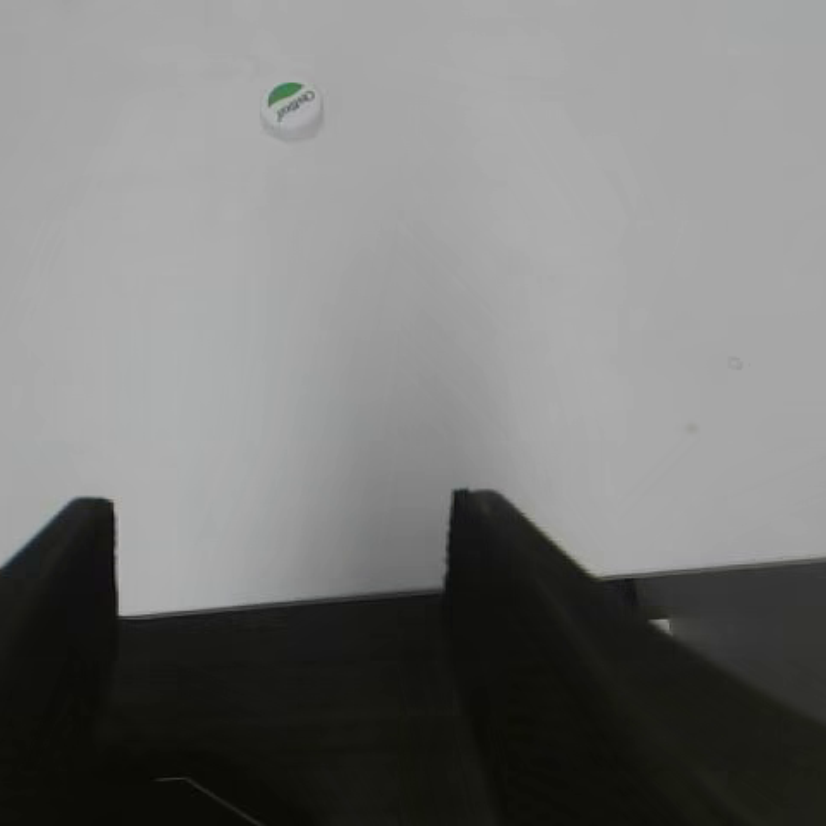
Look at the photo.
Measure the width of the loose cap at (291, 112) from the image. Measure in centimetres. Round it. Roughly 3 cm.
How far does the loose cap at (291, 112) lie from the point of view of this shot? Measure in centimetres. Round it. Its depth is about 42 cm.
